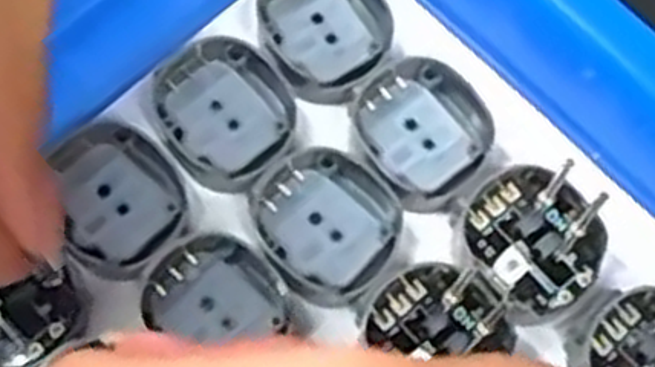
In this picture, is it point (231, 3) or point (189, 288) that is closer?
point (189, 288)

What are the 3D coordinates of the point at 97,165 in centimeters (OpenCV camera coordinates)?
(-4.5, -0.3, 21.2)

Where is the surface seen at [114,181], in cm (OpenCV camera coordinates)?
(-4.1, 0.0, 21.1)

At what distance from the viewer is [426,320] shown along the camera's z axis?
0.204 meters

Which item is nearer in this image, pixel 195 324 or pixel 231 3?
pixel 195 324

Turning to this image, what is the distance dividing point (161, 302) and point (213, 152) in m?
0.031

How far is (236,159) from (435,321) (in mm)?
49

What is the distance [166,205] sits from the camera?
0.210m

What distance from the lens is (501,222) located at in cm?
21.0

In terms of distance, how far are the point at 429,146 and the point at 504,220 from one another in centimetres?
2.1

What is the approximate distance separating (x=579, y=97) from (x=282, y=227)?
6.8cm

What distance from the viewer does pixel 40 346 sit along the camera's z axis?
7.82 inches

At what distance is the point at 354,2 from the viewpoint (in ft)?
0.739

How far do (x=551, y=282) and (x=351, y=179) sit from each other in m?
0.043

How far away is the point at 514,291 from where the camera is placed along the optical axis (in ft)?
0.672

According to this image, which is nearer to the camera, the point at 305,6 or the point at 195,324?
the point at 195,324

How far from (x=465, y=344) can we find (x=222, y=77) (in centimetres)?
7.1

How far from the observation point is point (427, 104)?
218 mm

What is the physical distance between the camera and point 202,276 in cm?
20.6

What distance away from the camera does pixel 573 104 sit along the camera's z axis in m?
0.225

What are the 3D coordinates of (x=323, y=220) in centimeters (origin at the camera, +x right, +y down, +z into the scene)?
(-0.1, 0.7, 21.1)
